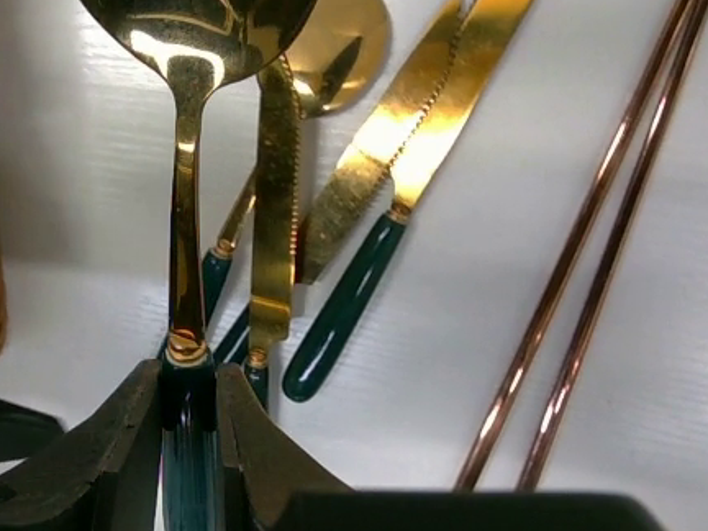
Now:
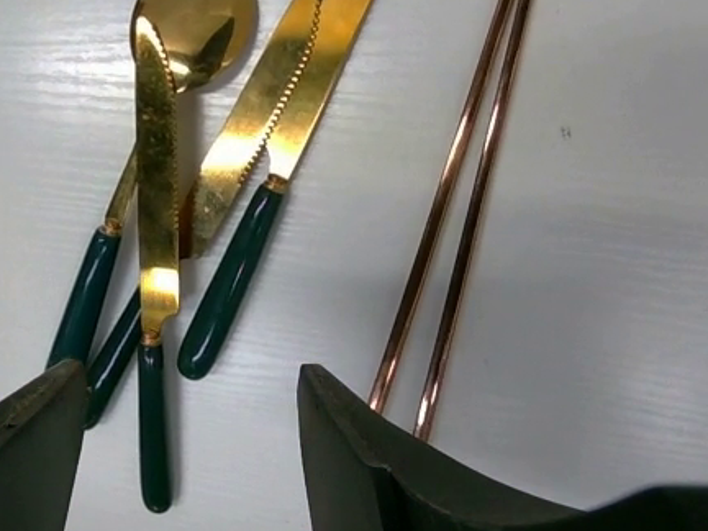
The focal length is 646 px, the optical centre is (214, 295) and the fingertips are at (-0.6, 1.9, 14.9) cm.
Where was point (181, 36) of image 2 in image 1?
[304, 56]
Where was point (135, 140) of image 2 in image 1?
[254, 164]
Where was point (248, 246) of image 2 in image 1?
[366, 273]
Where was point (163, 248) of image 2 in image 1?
[277, 274]
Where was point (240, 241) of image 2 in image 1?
[357, 268]
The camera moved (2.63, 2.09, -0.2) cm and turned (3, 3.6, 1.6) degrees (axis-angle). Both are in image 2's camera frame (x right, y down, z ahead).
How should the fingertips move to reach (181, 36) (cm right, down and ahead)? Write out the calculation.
Match in image 1: (304, 56)
Lens distortion: small
With the camera's turn undone = (304, 56) rotated by (-3, -3.6, -1.6) degrees = (256, 93)
Parallax in x = 256 - 181 = 75 px
Pixels from centre = 256 - 214 = 42 px
Depth = (focal length × move right - pixels from centre × move ahead) / parallax = (646 × 2.63 - 42 × (-0.2)) / 75 = (1698.98 - (-8.4)) / 75 = 1707.38 / 75 = 22.8 cm
Right of the camera = (x - centre x) × depth / focal length = (181 - 214) × 22.8 / 646 = -1.2 cm
Down from the camera = (y - centre y) × depth / focal length = (36 - 295) × 22.8 / 646 = -9.1 cm
Offset = (right, down, depth) - fingertips = (-1.2, -9.1, 22.8) - (-0.6, 1.9, 14.9) = (-0.6, -11.0, 7.9) cm
If I closed now, would that point be between the fingertips? no
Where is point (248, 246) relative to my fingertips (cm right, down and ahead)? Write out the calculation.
Match in image 1: (366, 273)
Lens distortion: small
With the camera's turn undone = (366, 273) rotated by (-3, -3.6, -1.6) degrees = (323, 303)
Parallax in x = 323 - 248 = 75 px
Pixels from centre = 323 - 214 = 109 px
Depth = (focal length × move right - pixels from centre × move ahead) / parallax = (646 × 2.63 - 109 × (-0.2)) / 75 = (1698.98 - (-21.8)) / 75 = 1720.78 / 75 = 22.9 cm
Right of the camera = (x - centre x) × depth / focal length = (248 - 214) × 22.9 / 646 = 1.2 cm
Down from the camera = (y - centre y) × depth / focal length = (246 - 295) × 22.9 / 646 = -1.7 cm
Offset = (right, down, depth) - fingertips = (1.2, -1.7, 22.9) - (-0.6, 1.9, 14.9) = (1.8, -3.6, 8.0) cm
If I closed now, would that point be between the fingertips? no
